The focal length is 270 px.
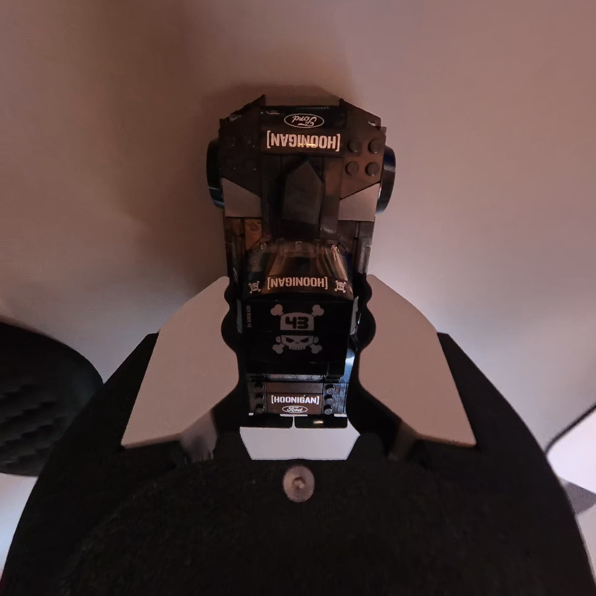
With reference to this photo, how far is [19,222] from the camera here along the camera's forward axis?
0.520 feet

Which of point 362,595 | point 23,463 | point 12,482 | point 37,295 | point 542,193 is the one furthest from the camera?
point 12,482

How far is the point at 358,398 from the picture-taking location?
0.235 feet

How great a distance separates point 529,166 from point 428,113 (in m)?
0.07

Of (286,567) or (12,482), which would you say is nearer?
(286,567)

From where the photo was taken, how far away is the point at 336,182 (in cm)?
10.7

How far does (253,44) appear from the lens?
0.13 m

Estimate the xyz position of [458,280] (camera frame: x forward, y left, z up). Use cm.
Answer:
(17.3, -10.4, 1.2)

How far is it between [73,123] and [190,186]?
0.06 m

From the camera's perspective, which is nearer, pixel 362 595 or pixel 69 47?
pixel 362 595

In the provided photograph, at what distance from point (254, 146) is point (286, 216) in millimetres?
29

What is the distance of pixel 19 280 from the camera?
17.2cm

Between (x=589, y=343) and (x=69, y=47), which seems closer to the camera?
(x=69, y=47)

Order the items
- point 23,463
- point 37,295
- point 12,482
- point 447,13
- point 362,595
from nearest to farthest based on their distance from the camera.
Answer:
1. point 362,595
2. point 447,13
3. point 37,295
4. point 23,463
5. point 12,482

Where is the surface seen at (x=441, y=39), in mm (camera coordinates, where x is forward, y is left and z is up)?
(127, -69, 124)

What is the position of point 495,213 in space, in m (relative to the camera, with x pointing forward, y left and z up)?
(0.157, -0.117, 0.050)

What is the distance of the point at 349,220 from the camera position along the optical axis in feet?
0.38

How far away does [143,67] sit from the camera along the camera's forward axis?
0.13m

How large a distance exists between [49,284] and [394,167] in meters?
0.21

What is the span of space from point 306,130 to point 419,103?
79mm

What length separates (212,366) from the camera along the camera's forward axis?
7.8 centimetres

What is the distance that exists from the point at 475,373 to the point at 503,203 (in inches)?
5.12

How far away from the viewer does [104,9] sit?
12.3 centimetres
